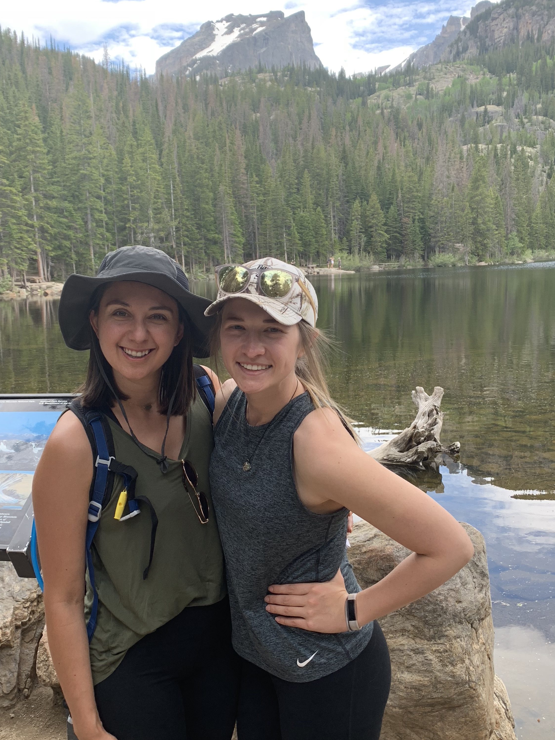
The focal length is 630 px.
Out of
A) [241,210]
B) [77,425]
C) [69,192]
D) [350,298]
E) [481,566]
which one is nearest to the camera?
[77,425]

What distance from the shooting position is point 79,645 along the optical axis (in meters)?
1.44

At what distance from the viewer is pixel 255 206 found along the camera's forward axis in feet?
227

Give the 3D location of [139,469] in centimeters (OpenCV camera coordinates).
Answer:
(-32, 23, 148)

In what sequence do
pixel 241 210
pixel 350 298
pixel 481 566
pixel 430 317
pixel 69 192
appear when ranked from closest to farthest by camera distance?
pixel 481 566, pixel 430 317, pixel 350 298, pixel 69 192, pixel 241 210

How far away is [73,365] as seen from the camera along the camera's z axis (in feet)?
57.8

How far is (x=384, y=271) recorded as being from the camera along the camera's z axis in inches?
2696

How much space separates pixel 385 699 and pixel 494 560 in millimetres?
4636

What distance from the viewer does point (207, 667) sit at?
1579 millimetres

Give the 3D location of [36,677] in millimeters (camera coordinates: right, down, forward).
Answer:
(-1158, 1476, 3010)

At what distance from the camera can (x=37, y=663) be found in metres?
2.94

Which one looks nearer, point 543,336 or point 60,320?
point 60,320

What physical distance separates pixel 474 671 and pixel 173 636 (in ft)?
5.87

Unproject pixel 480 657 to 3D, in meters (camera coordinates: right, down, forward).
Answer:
(0.92, 1.30, 2.81)

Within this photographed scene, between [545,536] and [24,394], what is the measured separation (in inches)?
209

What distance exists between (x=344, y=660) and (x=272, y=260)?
98cm

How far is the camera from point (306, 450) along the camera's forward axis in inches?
54.7

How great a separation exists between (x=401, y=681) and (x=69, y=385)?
43.3 feet

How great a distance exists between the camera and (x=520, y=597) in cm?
508

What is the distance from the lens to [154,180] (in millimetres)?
63775

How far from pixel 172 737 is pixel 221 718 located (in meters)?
0.15

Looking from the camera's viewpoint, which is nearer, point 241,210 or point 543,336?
point 543,336

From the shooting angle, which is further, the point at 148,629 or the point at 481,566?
the point at 481,566
